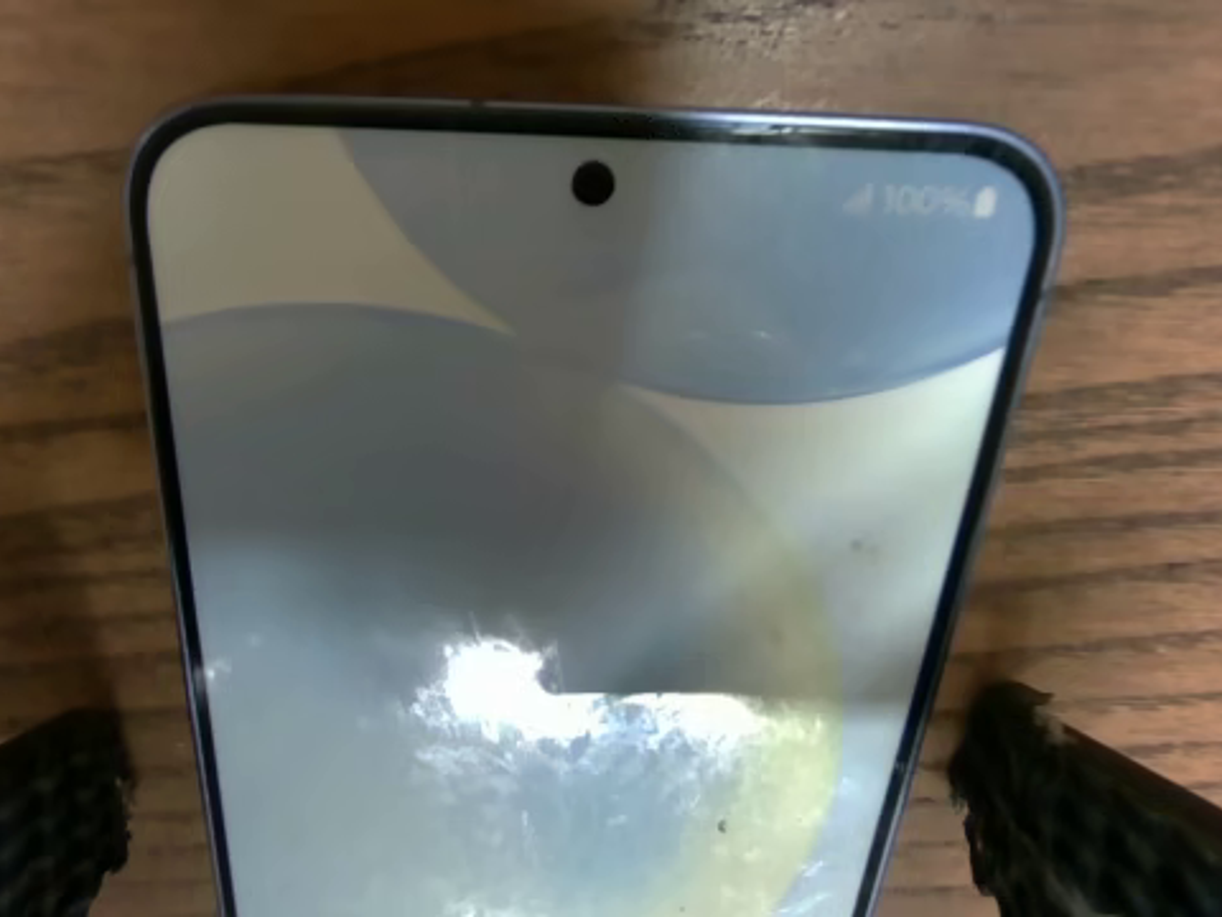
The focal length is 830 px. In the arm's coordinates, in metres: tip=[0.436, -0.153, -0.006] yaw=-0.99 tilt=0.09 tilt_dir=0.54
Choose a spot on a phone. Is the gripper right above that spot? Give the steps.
Phone: pixel (586, 355)
Spot straight below the gripper: (510, 753)
Error right in the picture ≈ 0.006 m
Error up in the picture ≈ 0.049 m
Picture right, in the arm's axes = (cos(yaw), sin(yaw)) = (cos(-0.99), sin(-0.99)) = (0.549, -0.836)
Picture up, in the arm's axes = (-sin(yaw), cos(yaw)) = (0.836, 0.549)
Move = error right * picture right + error up * picture up = 0.006 * (0.549, -0.836) + 0.049 * (0.836, 0.549) = (0.044, 0.022) m
New position = tip + move = (0.436, -0.153) + (0.044, 0.022) = (0.480, -0.131) m
Length of the move = sqrt(0.044^2 + 0.022^2) = 0.049 m
Lined up (within 0.02 m)? 0.049 >= 0.02, so no
